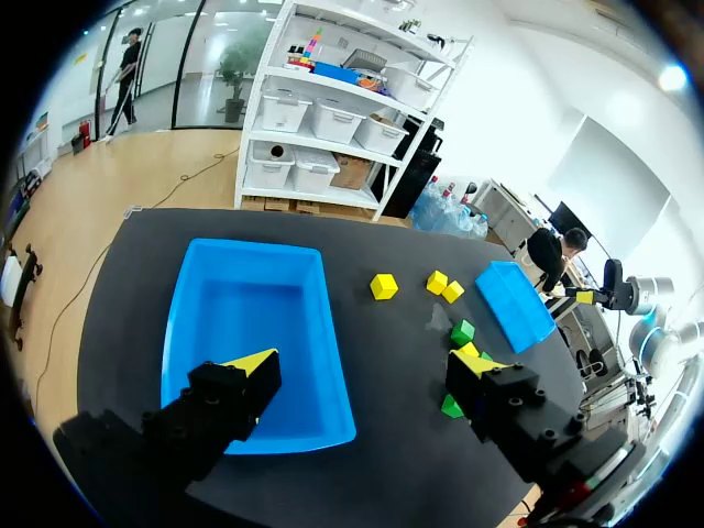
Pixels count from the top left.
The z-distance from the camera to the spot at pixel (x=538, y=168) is eight feet.
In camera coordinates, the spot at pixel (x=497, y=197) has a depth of nine feet.
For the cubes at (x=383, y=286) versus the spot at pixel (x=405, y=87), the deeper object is the spot at pixel (x=405, y=87).
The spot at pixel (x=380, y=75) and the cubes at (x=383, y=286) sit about five feet from each other.
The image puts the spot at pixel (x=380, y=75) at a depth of four feet.
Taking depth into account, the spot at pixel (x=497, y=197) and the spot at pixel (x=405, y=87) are seven feet apart.
